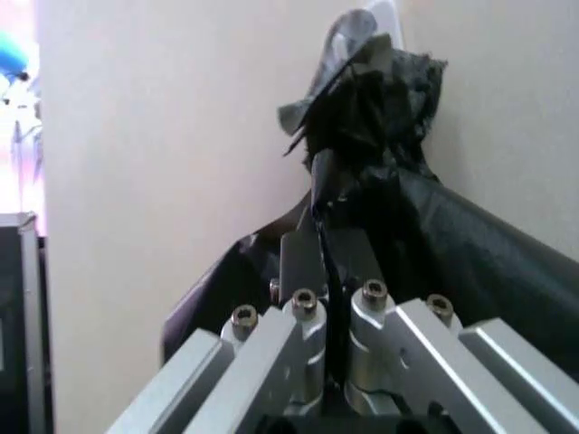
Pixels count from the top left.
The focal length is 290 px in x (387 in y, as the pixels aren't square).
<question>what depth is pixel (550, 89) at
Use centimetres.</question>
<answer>13.8 centimetres</answer>
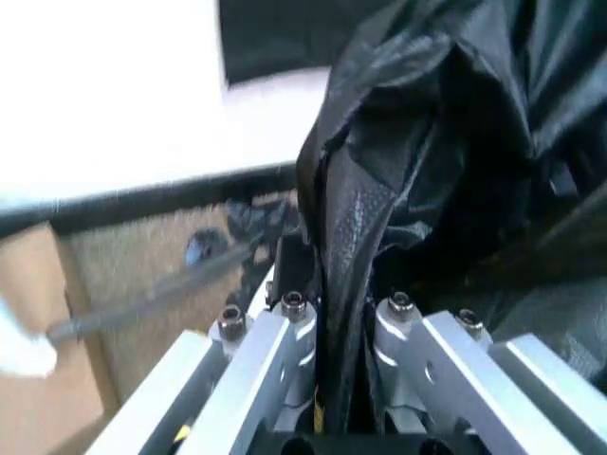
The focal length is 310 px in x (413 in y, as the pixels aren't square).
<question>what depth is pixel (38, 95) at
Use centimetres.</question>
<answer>26.8 centimetres</answer>
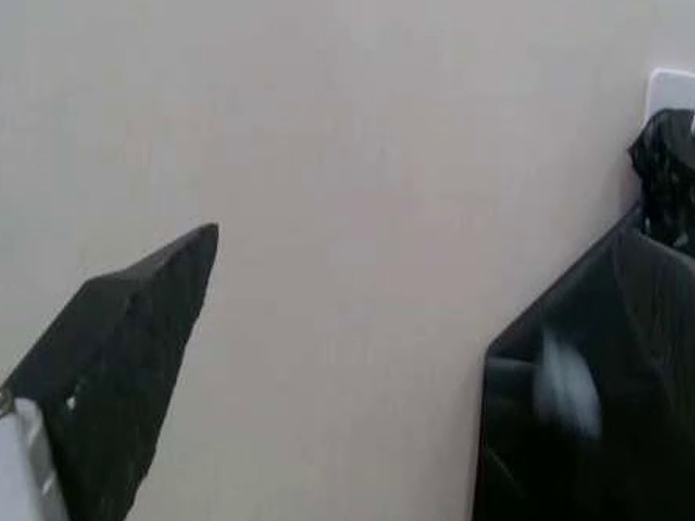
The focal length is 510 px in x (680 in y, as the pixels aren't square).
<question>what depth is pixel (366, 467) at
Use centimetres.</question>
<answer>45.7 centimetres</answer>
